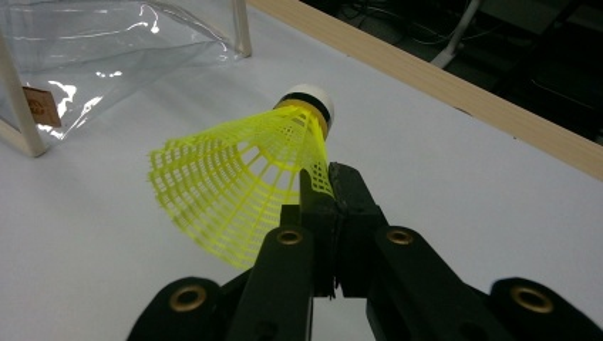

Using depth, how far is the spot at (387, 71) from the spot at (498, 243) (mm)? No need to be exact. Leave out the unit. 244
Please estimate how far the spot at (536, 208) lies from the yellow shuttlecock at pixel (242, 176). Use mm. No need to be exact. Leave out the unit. 258
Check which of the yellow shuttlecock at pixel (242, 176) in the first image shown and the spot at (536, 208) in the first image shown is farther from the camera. spot at (536, 208) in the first image shown
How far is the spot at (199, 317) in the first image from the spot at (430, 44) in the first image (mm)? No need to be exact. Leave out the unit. 1798
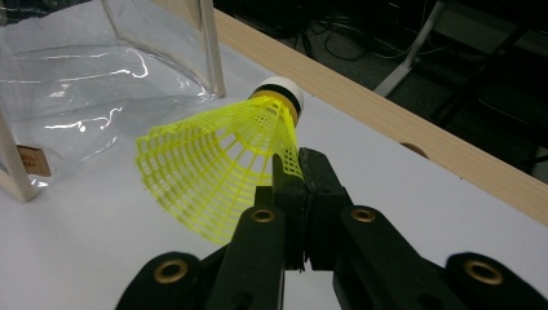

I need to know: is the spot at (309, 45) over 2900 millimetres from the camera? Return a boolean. false
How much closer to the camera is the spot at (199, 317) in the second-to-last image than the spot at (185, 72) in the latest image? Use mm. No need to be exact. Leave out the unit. 317
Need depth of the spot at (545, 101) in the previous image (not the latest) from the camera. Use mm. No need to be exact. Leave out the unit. 817
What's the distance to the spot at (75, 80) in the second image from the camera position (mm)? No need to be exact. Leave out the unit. 341
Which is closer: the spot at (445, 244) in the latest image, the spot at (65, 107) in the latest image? spot at (445, 244) in the latest image
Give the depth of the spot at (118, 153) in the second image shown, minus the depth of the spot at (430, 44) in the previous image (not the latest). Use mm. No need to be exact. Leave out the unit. -1287
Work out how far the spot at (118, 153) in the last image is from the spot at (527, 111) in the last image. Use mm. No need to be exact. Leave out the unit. 1000
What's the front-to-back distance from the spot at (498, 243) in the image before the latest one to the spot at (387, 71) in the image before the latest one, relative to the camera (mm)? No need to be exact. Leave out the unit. 154
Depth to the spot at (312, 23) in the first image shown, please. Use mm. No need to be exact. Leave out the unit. 447
